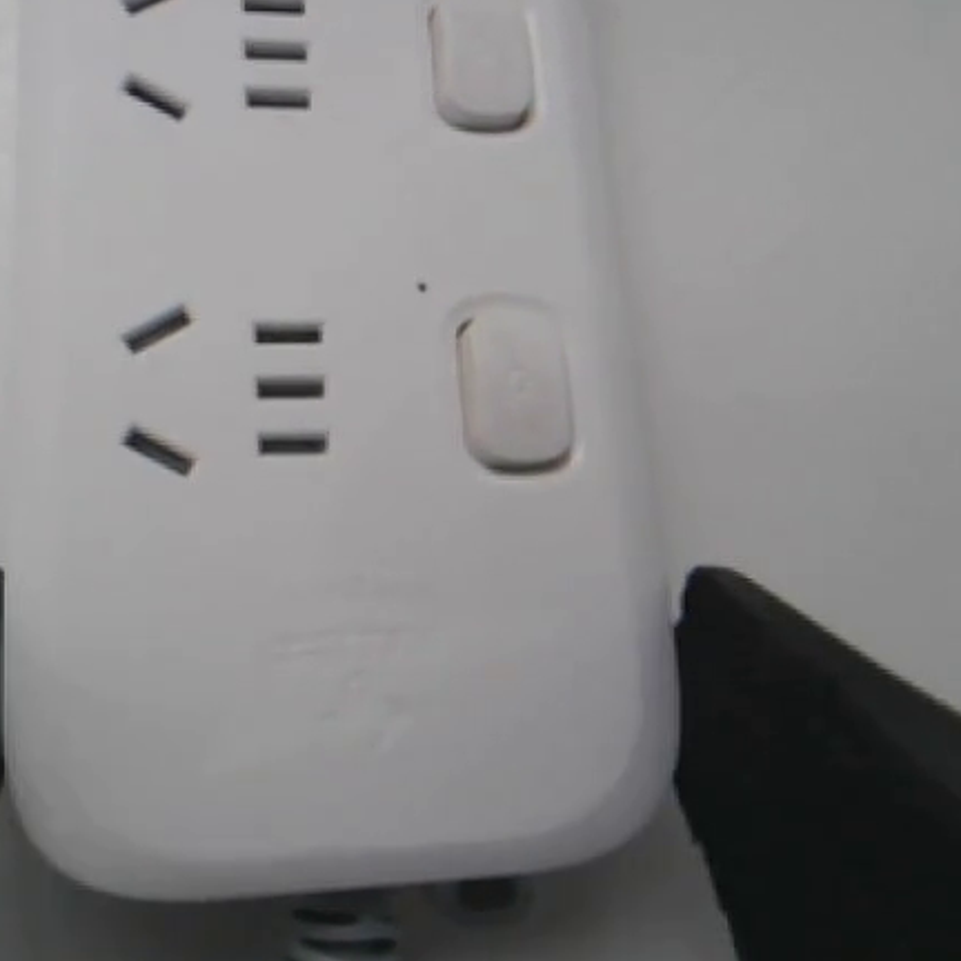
gripper move toward the power strip = left by 3 mm / up by 23 mm / forward by 7 mm
